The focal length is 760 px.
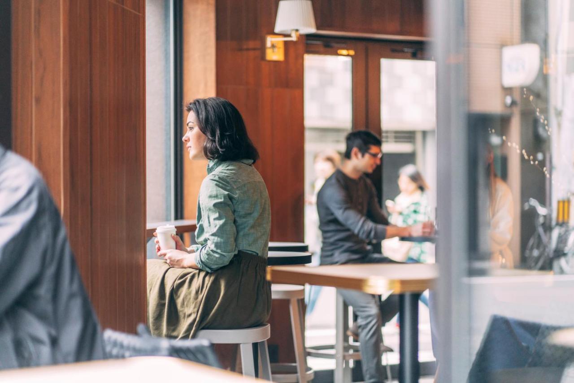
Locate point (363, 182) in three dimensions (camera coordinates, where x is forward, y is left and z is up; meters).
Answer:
(4.65, -0.46, 0.06)

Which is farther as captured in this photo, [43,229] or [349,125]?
[349,125]

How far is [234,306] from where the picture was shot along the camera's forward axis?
2762 millimetres

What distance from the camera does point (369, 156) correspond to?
448 cm

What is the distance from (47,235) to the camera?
1640 millimetres

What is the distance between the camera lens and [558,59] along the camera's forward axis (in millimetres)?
1845

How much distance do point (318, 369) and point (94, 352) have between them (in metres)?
3.35

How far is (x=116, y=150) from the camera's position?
2738mm

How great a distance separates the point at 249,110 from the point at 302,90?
0.43 m

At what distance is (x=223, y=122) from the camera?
2.94 metres

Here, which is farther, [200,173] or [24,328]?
[200,173]

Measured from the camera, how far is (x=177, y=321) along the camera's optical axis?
2.80 m

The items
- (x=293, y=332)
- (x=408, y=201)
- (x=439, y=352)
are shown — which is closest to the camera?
(x=439, y=352)

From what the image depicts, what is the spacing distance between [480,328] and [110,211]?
4.64ft

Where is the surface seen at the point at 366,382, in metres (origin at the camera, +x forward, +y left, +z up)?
(3.93, -0.41, -0.98)

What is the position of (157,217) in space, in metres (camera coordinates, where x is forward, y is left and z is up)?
(4.76, 0.81, -0.16)

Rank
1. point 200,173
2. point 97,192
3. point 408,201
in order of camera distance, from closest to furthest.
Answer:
point 97,192
point 200,173
point 408,201

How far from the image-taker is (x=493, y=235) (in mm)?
1817

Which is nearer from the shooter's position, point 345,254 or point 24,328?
point 24,328

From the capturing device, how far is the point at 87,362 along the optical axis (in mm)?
1498

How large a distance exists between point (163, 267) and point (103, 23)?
93 centimetres

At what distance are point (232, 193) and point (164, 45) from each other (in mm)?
2288

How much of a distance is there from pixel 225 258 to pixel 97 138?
24.0 inches
